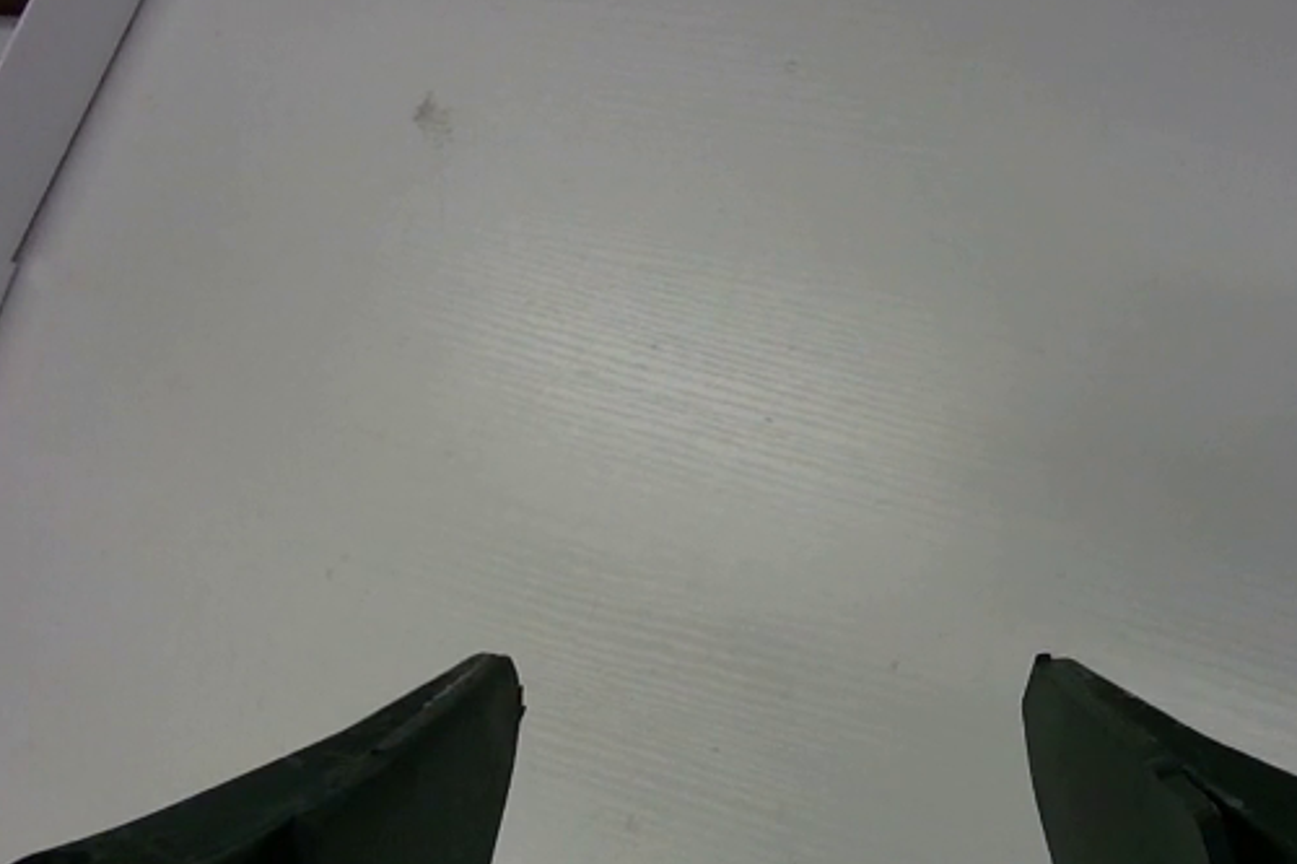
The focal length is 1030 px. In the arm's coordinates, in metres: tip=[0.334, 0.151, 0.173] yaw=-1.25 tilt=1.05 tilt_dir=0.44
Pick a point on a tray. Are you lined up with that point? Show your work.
Tray: at (63, 35)
Spot straight below the gripper: (891, 701)
Gap right in the image ≈ -0.319 m
Gap up in the image ≈ 0.263 m
Image right, in the arm's axes = (cos(yaw), sin(yaw)) = (cos(-1.25), sin(-1.25)) = (0.315, -0.949)
Image up, in the arm's axes = (-sin(yaw), cos(yaw)) = (0.949, 0.315)
Move = gap right × image right + gap up × image up = -0.319 × (0.315, -0.949) + 0.263 × (0.949, 0.315) = (0.149, 0.386) m
Target = tip + move = (0.334, 0.151) + (0.149, 0.386) = (0.483, 0.537) m
Distance to move = √(0.149² + 0.386²) = 0.414 m
Lined up (within 0.02 m)? 0.414 ≥ 0.02, so no
